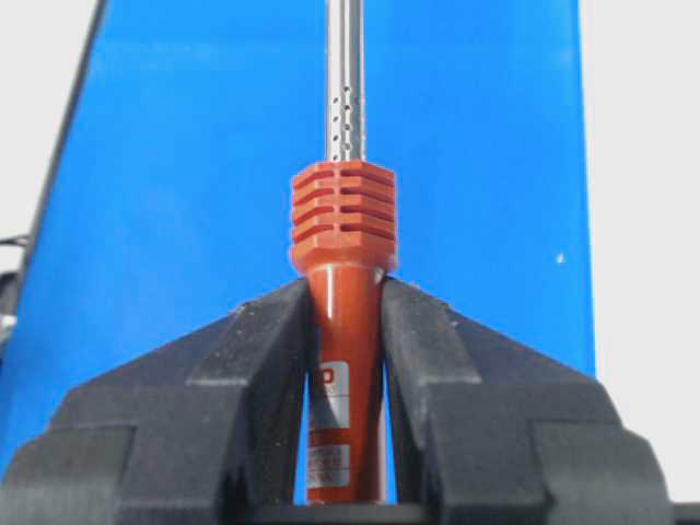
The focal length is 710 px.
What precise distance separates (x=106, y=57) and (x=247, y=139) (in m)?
0.12

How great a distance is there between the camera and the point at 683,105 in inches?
13.59

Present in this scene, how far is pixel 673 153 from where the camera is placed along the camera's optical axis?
0.34m

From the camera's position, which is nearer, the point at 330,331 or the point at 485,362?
the point at 485,362

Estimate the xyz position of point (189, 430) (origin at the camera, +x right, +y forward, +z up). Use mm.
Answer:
(-16, 75, -17)

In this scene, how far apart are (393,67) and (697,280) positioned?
0.19 m

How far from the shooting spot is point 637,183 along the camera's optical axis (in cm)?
33.4

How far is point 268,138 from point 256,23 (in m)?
0.08

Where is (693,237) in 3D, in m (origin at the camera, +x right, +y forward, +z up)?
(0.157, 0.319, 0.016)

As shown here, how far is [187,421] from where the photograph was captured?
0.08 m

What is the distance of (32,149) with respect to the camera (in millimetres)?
402

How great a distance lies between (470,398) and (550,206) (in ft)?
0.90

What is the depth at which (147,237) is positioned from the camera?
372 mm

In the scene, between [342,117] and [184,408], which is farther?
[342,117]

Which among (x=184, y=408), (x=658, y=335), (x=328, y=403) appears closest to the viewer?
(x=184, y=408)

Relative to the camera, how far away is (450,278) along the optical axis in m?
0.33

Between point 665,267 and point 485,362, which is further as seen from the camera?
point 665,267

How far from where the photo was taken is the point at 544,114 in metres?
0.36

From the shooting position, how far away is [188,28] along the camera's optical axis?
0.43m

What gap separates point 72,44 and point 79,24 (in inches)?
0.60

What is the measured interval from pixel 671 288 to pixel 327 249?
221 millimetres

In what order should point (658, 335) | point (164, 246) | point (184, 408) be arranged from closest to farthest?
point (184, 408) → point (658, 335) → point (164, 246)

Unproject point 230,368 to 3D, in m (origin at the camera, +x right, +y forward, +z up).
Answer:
(-0.015, 0.090, -0.012)
